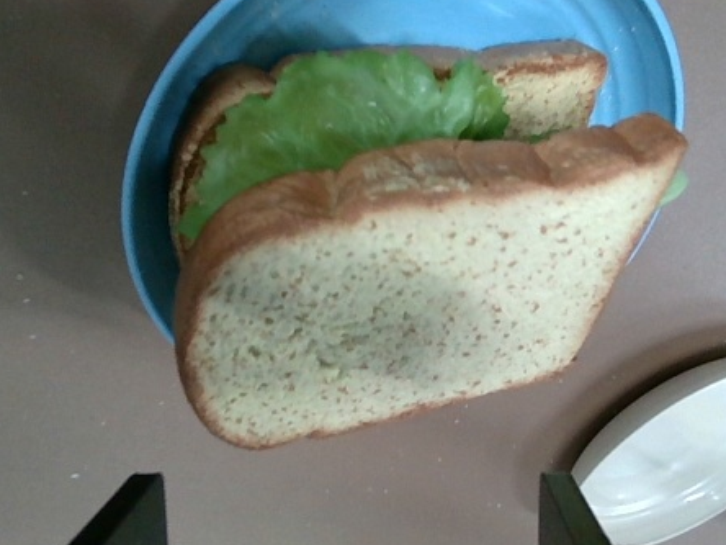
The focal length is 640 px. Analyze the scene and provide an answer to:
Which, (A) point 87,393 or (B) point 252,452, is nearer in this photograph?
(A) point 87,393

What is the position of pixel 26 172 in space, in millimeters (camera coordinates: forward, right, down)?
(199, -104, -31)

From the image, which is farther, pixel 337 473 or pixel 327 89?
pixel 337 473

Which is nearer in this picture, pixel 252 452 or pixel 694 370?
pixel 252 452

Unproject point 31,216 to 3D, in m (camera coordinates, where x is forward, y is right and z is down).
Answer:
(0.209, -0.107, -0.018)

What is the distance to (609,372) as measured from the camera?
1.213 feet

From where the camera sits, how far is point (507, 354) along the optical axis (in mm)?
196

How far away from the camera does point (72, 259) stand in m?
0.223

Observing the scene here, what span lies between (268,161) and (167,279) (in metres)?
0.072

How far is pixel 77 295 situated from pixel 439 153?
5.83 inches

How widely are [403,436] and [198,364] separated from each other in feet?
0.675

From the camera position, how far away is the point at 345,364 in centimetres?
17.9

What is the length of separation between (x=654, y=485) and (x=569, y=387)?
0.619ft

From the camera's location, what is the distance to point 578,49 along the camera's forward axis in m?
0.202

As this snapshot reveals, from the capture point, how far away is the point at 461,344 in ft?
0.612

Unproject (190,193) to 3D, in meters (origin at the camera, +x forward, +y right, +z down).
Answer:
(0.180, -0.048, -0.022)

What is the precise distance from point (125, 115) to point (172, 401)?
0.135 meters

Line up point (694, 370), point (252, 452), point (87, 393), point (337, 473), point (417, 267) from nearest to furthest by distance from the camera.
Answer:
1. point (417, 267)
2. point (87, 393)
3. point (252, 452)
4. point (337, 473)
5. point (694, 370)

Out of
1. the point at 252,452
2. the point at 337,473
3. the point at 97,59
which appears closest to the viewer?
the point at 97,59

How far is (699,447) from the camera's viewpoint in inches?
18.49

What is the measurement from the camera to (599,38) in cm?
20.8

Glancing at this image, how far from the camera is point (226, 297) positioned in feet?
0.498

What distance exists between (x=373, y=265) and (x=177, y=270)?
0.088m
